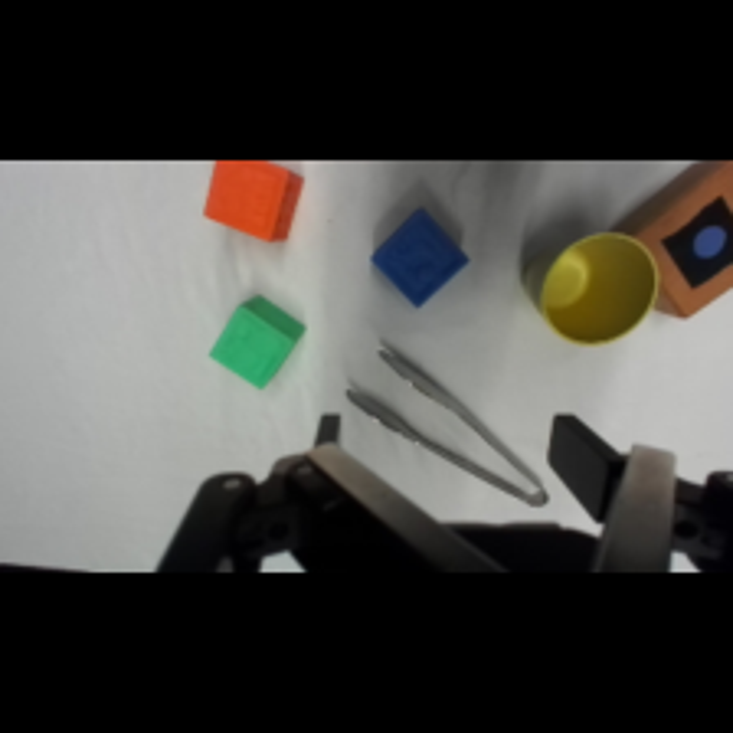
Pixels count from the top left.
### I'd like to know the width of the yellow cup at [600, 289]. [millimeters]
94

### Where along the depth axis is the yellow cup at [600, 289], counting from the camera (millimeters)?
331

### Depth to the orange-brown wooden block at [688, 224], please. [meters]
0.298

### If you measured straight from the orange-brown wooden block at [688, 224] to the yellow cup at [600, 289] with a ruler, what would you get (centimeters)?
7.2

